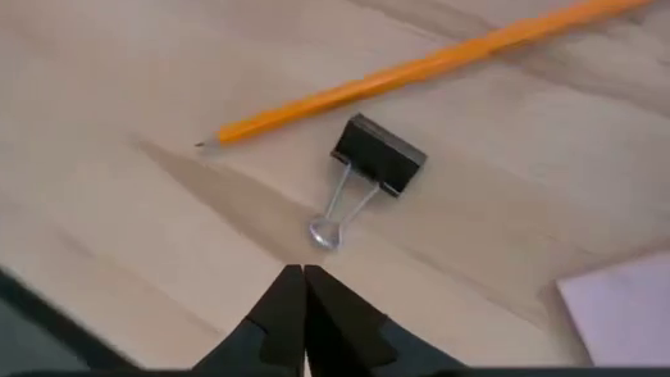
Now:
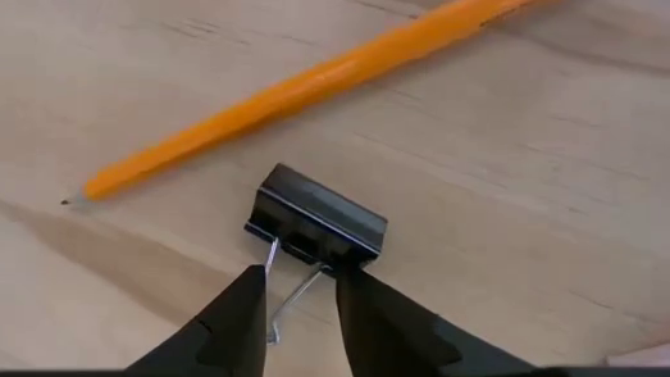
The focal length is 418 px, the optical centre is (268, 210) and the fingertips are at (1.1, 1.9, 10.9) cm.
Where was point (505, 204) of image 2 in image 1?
[496, 166]
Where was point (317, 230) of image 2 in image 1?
[377, 161]
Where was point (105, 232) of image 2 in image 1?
[221, 171]
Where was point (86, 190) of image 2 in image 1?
[218, 135]
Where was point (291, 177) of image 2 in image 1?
[366, 122]
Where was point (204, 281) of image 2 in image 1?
[285, 213]
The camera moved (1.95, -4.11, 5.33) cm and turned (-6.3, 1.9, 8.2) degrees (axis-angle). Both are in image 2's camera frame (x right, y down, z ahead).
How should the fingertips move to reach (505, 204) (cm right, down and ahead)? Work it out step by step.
In image 1: (496, 166)
Lens distortion: small
Corrected for the turn = (496, 166) rotated by (6.3, -1.9, -8.2) degrees = (471, 89)
Disparity in y = 89 - 204 = -115 px
Pixels from centre = 89 - 210 = -121 px
Depth = (focal length × move down - pixels from centre × move ahead) / disparity = (418 × (-4.11) - (-121) × 5.33) / (-115) = (-1717.98 - (-644.93)) / (-115) = -1073.05 / (-115) = 9.3 cm
Right of the camera = (x - centre x) × depth / focal length = (505 - 268) × 9.3 / 418 = 5.3 cm
Down from the camera = (y - centre y) × depth / focal length = (204 - 210) × 9.3 / 418 = -0.1 cm
From the fingertips = (right, down, depth) - fingertips = (5.3, -0.1, 9.3) - (1.1, 1.9, 10.9) = (4.2, -2.0, -1.6) cm
Between the fingers? no
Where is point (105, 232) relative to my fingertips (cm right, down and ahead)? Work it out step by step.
In image 1: (221, 171)
Lens distortion: small
Corrected for the turn = (221, 171) rotated by (6.3, -1.9, -8.2) degrees = (198, 132)
Disparity in y = 132 - 232 = -100 px
Pixels from centre = 132 - 210 = -78 px
Depth = (focal length × move down - pixels from centre × move ahead) / disparity = (418 × (-4.11) - (-78) × 5.33) / (-100) = (-1717.98 - (-415.74)) / (-100) = -1302.24 / (-100) = 13.0 cm
Right of the camera = (x - centre x) × depth / focal length = (105 - 268) × 13.0 / 418 = -5.1 cm
Down from the camera = (y - centre y) × depth / focal length = (232 - 210) × 13.0 / 418 = 0.7 cm
From the fingertips = (right, down, depth) - fingertips = (-5.1, 0.7, 13.0) - (1.1, 1.9, 10.9) = (-6.2, -1.2, 2.1) cm
Between the fingers? no
